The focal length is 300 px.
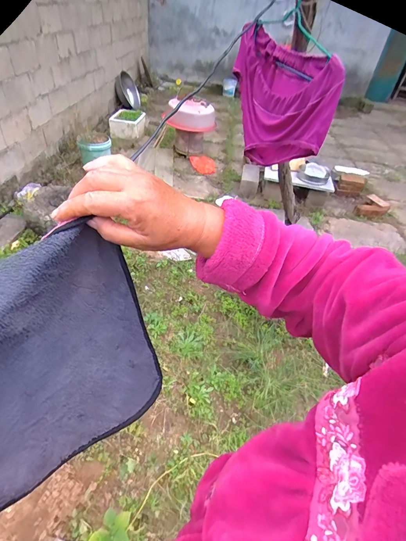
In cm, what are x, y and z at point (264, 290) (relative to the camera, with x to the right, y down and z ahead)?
(7.5, 2.4, 36.7)

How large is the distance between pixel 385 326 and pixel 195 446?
4.057ft

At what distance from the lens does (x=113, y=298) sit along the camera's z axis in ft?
1.204

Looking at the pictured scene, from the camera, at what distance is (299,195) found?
102.90 inches

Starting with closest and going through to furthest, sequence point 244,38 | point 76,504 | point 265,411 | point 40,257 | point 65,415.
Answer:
point 40,257, point 65,415, point 244,38, point 76,504, point 265,411

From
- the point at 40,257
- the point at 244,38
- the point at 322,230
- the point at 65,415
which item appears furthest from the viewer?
the point at 322,230

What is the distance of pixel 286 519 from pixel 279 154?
0.846 meters

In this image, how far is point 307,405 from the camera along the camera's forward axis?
1.450 m

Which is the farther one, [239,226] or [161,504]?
[161,504]

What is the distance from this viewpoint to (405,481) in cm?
14.3

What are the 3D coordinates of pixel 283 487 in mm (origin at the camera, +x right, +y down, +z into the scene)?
(62, 168, 235)

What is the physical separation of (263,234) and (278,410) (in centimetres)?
130.3

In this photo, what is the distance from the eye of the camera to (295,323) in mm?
392

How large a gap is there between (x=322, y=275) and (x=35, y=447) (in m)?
0.356

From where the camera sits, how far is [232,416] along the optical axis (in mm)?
1460

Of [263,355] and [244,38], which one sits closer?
[244,38]

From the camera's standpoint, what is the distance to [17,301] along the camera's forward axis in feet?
0.848

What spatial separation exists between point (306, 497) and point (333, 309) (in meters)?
0.172

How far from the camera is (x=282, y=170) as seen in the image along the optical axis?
1.212 metres

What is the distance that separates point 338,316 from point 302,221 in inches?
82.77

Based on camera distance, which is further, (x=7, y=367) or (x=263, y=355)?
(x=263, y=355)

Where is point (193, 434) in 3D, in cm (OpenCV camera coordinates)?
(-4.3, 70.3, 130.4)

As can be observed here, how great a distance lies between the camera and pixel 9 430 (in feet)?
0.915
